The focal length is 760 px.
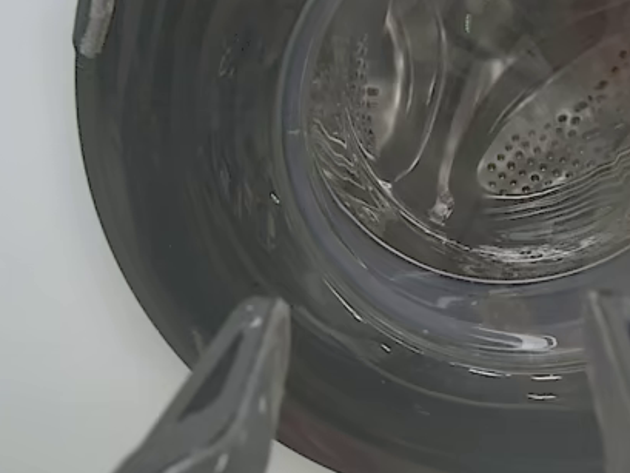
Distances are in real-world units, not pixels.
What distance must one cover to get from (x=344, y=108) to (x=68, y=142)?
0.160m

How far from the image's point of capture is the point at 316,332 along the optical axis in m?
0.482

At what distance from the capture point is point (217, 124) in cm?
43.0

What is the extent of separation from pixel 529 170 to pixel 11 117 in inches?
12.32

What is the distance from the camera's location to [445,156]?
1.615 ft

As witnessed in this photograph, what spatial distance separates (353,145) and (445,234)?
9.2cm

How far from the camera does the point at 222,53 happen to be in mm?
412

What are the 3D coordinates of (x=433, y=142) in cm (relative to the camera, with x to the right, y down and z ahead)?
(7.6, -6.1, 48.7)

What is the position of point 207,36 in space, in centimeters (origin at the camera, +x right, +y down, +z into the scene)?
(-5.4, -10.2, 40.6)

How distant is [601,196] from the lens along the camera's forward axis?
0.490m

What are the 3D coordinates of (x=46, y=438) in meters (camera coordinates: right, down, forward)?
(-0.196, 0.150, 0.591)

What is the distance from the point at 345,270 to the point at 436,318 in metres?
0.072

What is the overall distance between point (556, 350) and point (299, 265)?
0.185m

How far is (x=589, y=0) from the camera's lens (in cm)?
41.8

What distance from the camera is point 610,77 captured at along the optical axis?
17.49 inches

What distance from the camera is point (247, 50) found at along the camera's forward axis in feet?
1.366

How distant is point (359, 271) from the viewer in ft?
1.690
